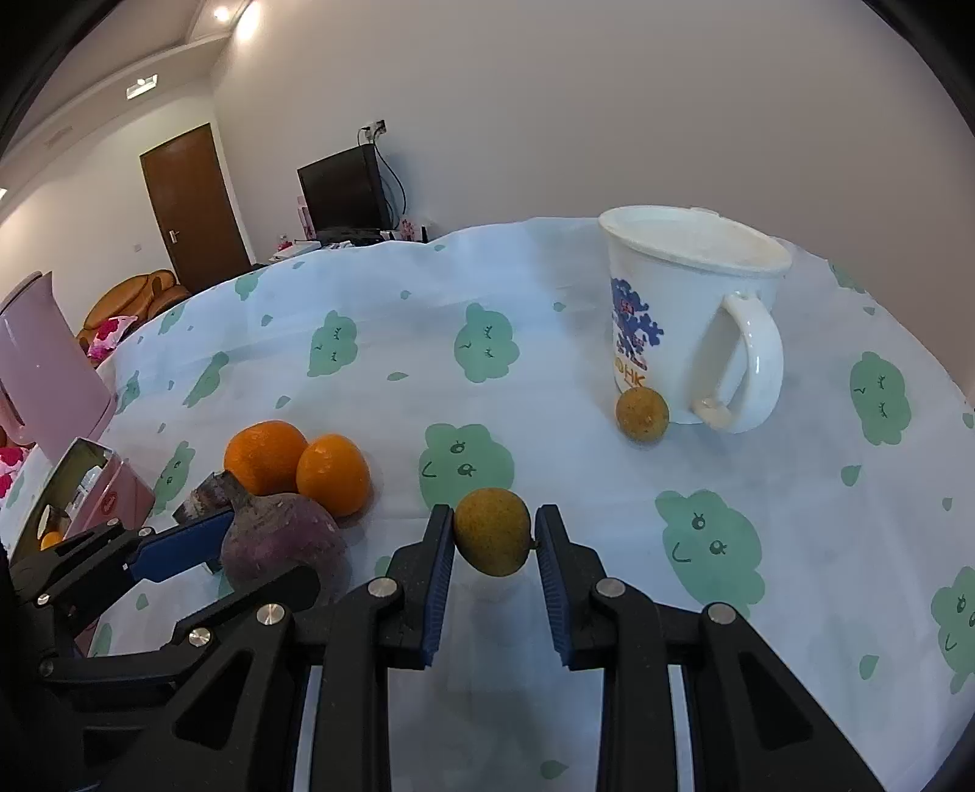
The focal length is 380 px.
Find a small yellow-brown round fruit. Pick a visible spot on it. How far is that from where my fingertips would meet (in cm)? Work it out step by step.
Where the fingertips would meet: at (494, 521), depth ≈ 12.9 cm
Small yellow-brown round fruit: at (492, 539), depth ≈ 10.6 cm
Forward = object depth − fingertip depth = 10.6 − 12.9 = -2.3 cm
Right of the fingertips ≈ -0.1 cm
Down from the fingertips ≈ -0.1 cm
Total distance = √(forward² + right² + down²) = √((-2.3)² + (-0.1)² + (-0.1)²) = 2.3 cm
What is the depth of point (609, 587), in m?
0.077
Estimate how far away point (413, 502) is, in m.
0.166
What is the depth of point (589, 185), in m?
0.981
